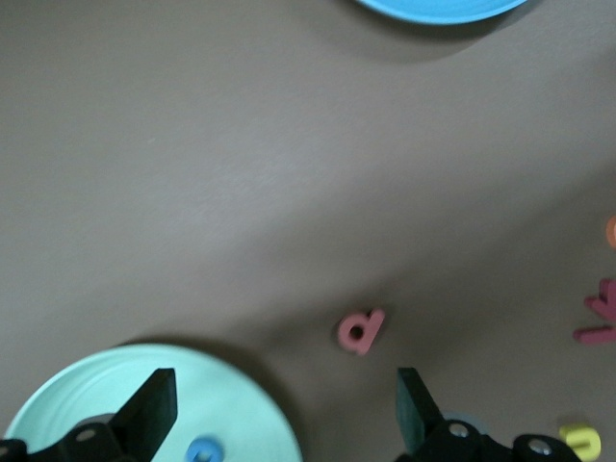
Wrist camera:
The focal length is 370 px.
Q: Report the depth value at point (520, 247). Reply in plain English.
A: The camera is 26.0 cm from point (520, 247).
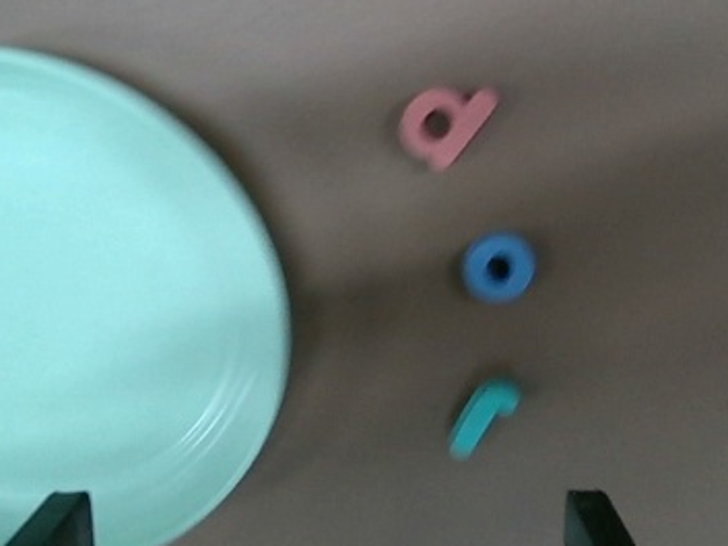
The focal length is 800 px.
Q: Report the depth value at point (394, 167). Reply in plain English.
A: The camera is 28.7 cm from point (394, 167).
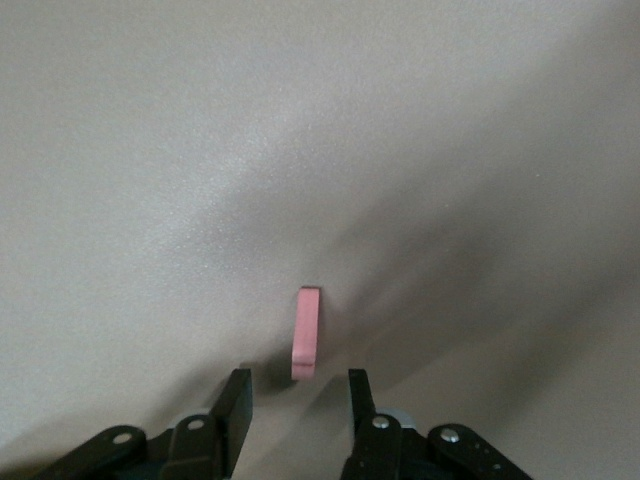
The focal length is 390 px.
Q: Report the depth value at point (433, 179). Reply in plain English.
A: The camera is 15.5 cm from point (433, 179).
